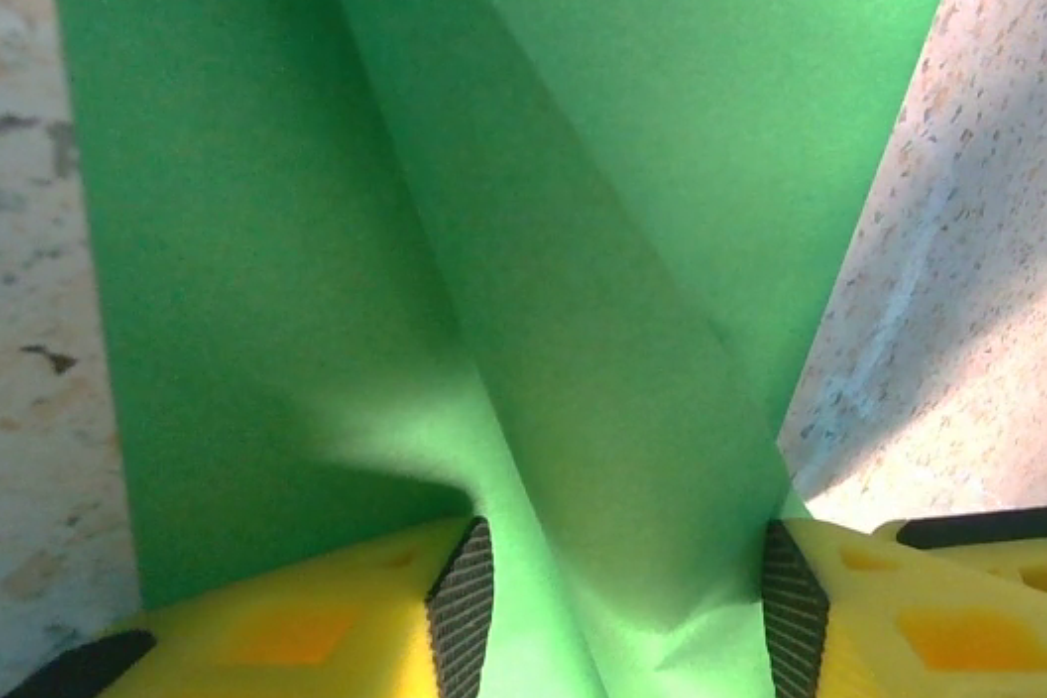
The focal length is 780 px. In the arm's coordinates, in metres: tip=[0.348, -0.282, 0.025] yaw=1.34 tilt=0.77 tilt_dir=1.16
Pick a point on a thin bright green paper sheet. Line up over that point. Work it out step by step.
Thin bright green paper sheet: pixel (488, 104)
Where the gripper would land: (598, 529)
Offset right in the picture ≈ -0.005 m
Offset up in the picture ≈ 0.055 m
Picture right, in the arm's axes = (cos(yaw), sin(yaw)) = (cos(1.34), sin(1.34)) = (0.229, 0.973)
Picture up, in the arm's axes = (-sin(yaw), cos(yaw)) = (-0.973, 0.229)
Move = offset right × picture right + offset up × picture up = -0.005 × (0.229, 0.973) + 0.055 × (-0.973, 0.229) = (-0.055, 0.008) m
Target = tip + move = (0.348, -0.282) + (-0.055, 0.008) = (0.293, -0.274) m
Distance to move = √((-0.055)² + 0.008²) = 0.056 m
Lined up already (within 0.02 m)? 0.056 ≥ 0.02, so no
